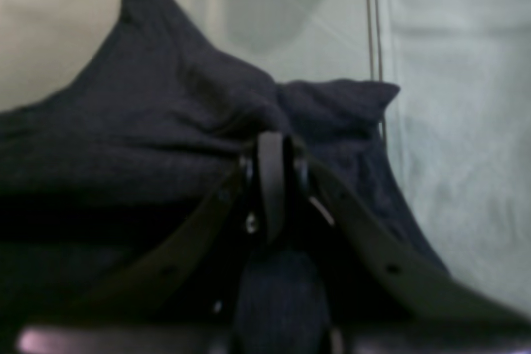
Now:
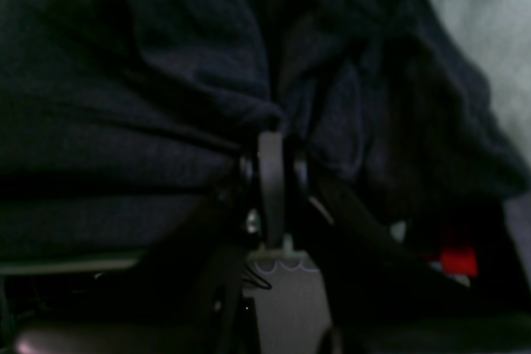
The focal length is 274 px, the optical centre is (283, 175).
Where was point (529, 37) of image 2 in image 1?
[475, 236]
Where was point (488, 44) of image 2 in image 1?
[446, 240]
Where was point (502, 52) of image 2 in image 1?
[456, 247]
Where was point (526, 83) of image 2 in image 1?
[476, 274]
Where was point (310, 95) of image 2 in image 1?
[311, 283]
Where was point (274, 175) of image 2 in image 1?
moved
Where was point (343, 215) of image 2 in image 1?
on the gripper
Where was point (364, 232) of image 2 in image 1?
on the gripper
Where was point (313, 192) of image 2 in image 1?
on the gripper
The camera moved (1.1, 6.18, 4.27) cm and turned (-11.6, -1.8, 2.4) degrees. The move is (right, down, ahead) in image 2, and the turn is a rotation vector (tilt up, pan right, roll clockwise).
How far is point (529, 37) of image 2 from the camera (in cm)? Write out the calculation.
Same point in image 1: (475, 236)
Lens distortion: small
With the camera's turn undone = (475, 236) rotated by (11.6, 1.8, -2.4) degrees = (485, 172)
Parallax in y = 172 − 37 = 135 px
Pixels from centre = 172 − 175 = -3 px
Depth = (focal length × move down − pixels from centre × move ahead) / parallax = (274 × 6.18 − (-3) × 4.27) / 135 = (1693.32 − (-12.81)) / 135 = 1706.13 / 135 = 12.6 cm
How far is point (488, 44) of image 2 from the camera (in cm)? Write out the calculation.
Same point in image 1: (446, 240)
Lens distortion: small
With the camera's turn undone = (446, 240) rotated by (11.6, 1.8, -2.4) degrees = (455, 177)
Parallax in y = 177 − 44 = 133 px
Pixels from centre = 177 − 175 = 2 px
Depth = (focal length × move down − pixels from centre × move ahead) / parallax = (274 × 6.18 − 2 × 4.27) / 133 = (1693.32 − 8.54) / 133 = 1684.78 / 133 = 12.7 cm
